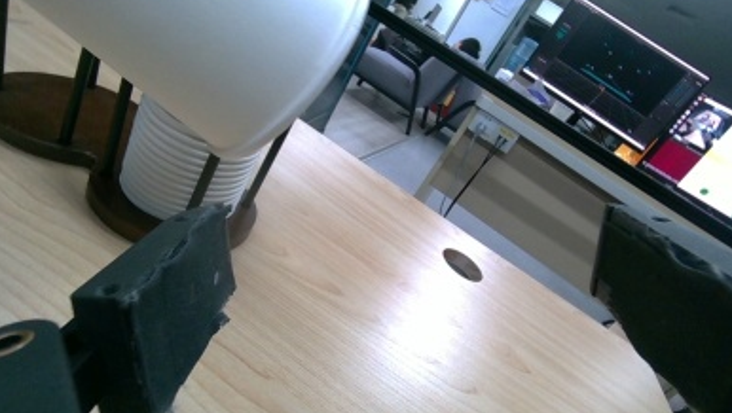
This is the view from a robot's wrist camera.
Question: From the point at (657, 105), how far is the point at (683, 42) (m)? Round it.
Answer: 3.18 m

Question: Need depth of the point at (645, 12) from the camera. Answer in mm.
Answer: 3875 mm

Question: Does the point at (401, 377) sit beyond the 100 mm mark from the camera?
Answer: Yes

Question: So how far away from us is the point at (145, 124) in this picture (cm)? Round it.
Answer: 24 cm

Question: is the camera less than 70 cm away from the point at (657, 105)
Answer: No

